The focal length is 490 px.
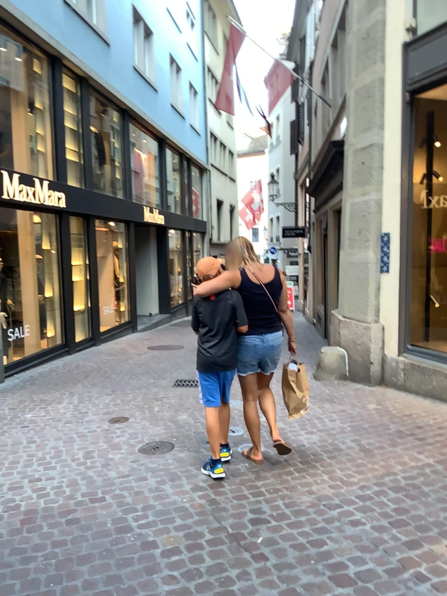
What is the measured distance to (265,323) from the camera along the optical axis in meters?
3.39

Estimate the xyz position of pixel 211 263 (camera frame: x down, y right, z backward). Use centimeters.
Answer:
(-19, -7, -338)

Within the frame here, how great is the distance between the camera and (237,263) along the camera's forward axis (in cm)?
337

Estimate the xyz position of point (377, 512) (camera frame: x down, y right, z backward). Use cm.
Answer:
(123, 86, -275)

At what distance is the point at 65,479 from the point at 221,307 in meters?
1.56

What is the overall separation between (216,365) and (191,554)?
4.01ft

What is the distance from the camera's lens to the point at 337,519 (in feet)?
8.83

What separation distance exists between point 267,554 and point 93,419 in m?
2.67

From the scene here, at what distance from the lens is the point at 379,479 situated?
317 cm

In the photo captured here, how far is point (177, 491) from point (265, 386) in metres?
0.95

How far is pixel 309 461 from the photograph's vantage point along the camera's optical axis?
355cm

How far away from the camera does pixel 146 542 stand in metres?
2.52

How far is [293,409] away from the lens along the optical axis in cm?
369

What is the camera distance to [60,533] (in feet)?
8.61

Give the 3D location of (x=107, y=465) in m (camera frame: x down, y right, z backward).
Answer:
(1.25, -0.83, -3.54)

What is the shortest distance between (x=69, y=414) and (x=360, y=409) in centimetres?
281

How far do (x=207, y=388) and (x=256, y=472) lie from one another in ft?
2.19

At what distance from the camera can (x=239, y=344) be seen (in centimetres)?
340
